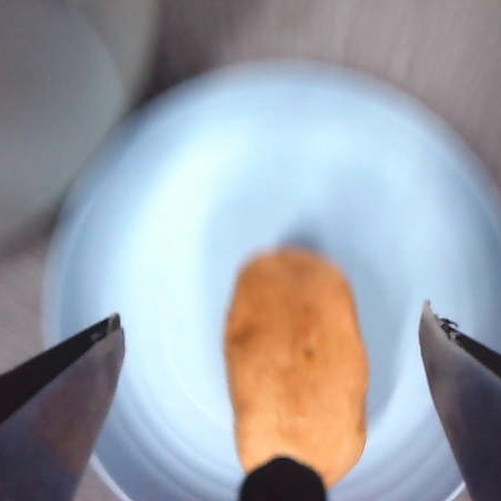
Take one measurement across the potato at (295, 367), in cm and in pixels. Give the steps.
Physical size: about 5.1 cm
Endpoints: (227, 374), (367, 361)
Size in pixels = sqrt((367 - 227)^2 + (374 - 361)^2) = 141 px
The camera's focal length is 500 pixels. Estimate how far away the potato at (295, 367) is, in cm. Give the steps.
Distance = focal length * physical size / size in pixels = 500 * 5.1 / 141 = 18.1 cm
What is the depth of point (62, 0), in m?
0.160
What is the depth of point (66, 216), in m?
0.246
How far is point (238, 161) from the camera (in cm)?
23.6
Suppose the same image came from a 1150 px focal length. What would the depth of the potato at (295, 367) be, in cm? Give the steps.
Distance = focal length * physical size / size in pixels = 1150 * 5.1 / 141 = 41.6 cm
